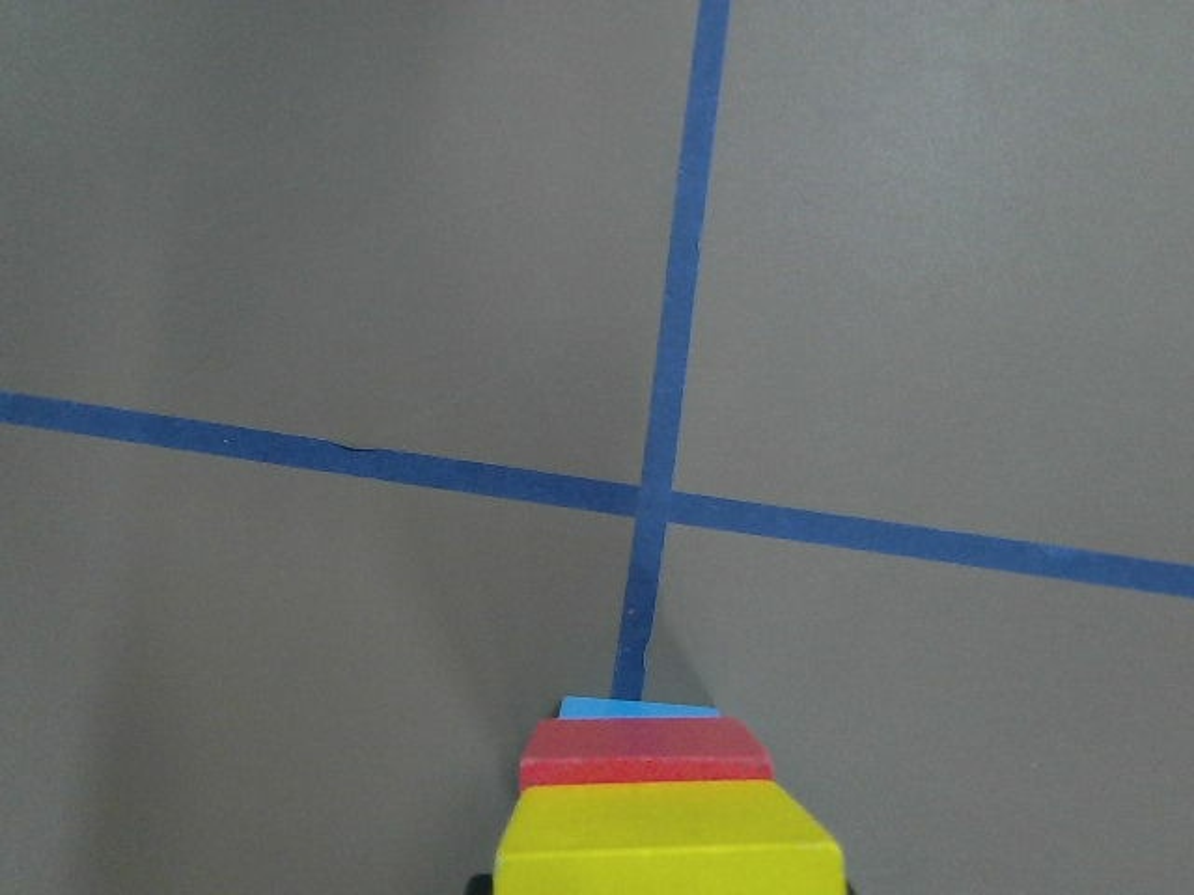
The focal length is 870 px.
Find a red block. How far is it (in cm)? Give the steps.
Pixel: (620, 750)
Edges: (525, 754), (762, 745)
Span in pixels = sqrt((762 - 525)^2 + (754 - 745)^2) = 237 px
Physical span: about 5.5 cm
Depth = focal length * physical span / span in pixels = 870 * 5.5 / 237 = 20.2 cm
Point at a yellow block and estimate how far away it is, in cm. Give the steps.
Pixel: (719, 838)
Edges: (504, 838), (831, 838)
Span in pixels = 831 - 504 = 327 px
Physical span: about 5.8 cm
Depth = focal length * physical span / span in pixels = 870 * 5.8 / 327 = 15.4 cm
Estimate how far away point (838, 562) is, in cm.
27.0
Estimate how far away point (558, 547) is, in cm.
27.2
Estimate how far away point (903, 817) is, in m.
0.27
